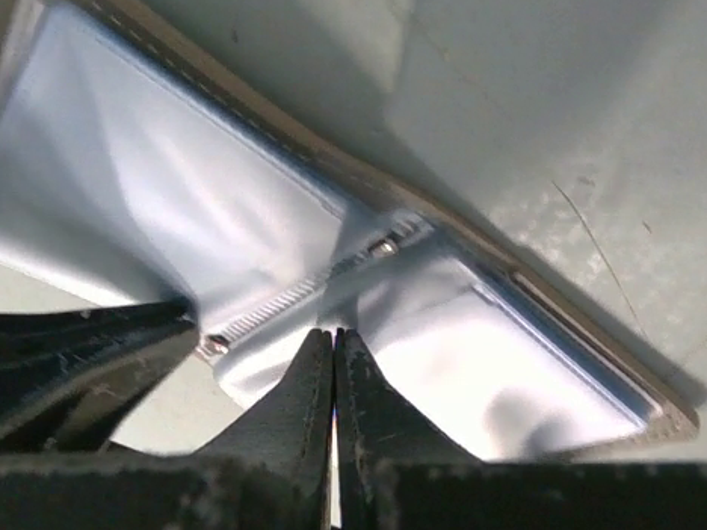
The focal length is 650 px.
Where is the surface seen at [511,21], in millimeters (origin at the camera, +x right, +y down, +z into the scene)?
(21, -32, 86)

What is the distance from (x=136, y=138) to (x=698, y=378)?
0.118m

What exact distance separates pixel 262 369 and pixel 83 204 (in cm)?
6.0

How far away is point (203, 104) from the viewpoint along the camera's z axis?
0.353 feet

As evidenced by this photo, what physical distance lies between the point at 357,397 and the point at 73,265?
0.088 metres

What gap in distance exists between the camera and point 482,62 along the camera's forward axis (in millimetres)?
91

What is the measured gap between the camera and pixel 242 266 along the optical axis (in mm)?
139

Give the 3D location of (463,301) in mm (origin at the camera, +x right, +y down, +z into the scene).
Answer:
(21, 7, 125)

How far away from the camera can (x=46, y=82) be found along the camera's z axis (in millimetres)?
115

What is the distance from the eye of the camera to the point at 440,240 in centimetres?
11.7

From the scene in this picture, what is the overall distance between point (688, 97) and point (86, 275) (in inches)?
5.18

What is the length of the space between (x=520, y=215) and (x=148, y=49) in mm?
68

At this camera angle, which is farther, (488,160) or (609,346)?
(609,346)

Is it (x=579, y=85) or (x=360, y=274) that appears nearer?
(x=579, y=85)

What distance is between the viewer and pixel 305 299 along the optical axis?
14.1 centimetres

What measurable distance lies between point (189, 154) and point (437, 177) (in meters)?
0.045

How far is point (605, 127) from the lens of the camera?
93 mm

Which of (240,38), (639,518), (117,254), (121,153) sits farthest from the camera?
(117,254)

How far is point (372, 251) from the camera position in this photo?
12.4 centimetres

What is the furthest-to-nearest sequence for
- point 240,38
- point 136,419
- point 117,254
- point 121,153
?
1. point 136,419
2. point 117,254
3. point 121,153
4. point 240,38

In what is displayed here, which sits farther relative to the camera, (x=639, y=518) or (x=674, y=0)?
(x=674, y=0)

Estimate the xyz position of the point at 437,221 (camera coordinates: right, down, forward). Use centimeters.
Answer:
(1.5, -0.8, 11.5)

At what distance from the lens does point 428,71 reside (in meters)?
0.095
